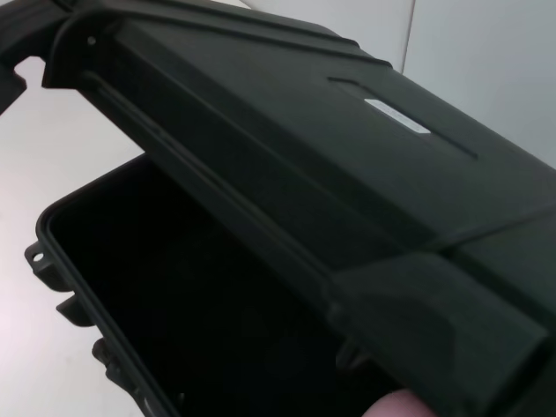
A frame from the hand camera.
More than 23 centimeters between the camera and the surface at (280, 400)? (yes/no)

Yes

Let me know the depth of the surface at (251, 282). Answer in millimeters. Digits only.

375

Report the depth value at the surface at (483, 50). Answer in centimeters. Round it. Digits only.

43

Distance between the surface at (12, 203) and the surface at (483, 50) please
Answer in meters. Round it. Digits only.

0.39

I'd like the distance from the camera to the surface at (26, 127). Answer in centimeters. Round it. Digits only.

48

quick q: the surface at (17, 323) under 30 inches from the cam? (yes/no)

Yes

